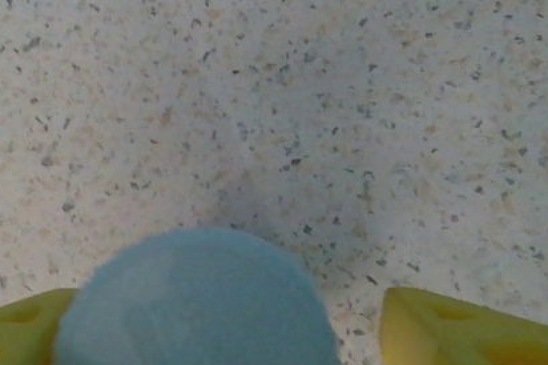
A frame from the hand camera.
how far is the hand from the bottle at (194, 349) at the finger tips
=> approx 2.2 centimetres
